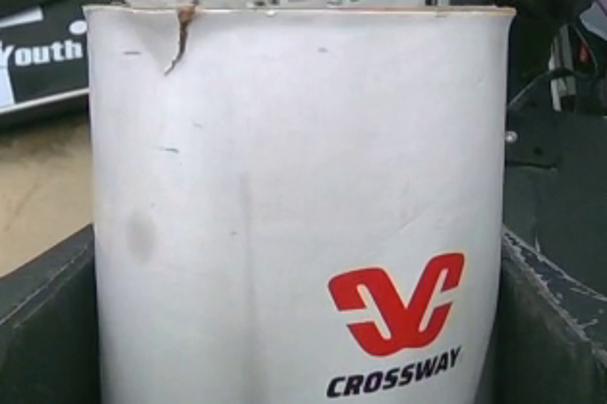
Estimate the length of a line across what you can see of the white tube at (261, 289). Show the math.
Actual size ≈ 5.5 cm
Opposite edges: (99, 288), (496, 291)
Size in pixels = sqrt((496 - 99)^2 + (291 - 288)^2) = 397 px
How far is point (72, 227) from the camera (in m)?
0.422
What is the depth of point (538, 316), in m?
0.101
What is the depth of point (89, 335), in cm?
11.4
